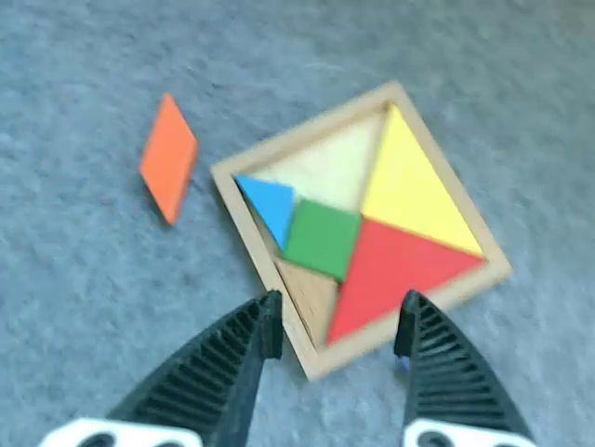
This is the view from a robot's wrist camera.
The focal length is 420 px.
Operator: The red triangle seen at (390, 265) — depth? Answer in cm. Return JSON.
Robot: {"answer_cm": 21.8}
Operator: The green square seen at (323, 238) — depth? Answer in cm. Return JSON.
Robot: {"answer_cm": 22.1}
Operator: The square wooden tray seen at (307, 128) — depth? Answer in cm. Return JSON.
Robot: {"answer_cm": 23.7}
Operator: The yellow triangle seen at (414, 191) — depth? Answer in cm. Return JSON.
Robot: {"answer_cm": 22.8}
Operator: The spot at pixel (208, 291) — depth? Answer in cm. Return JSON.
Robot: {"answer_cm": 22.3}
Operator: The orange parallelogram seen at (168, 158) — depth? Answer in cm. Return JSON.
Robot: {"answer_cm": 22.9}
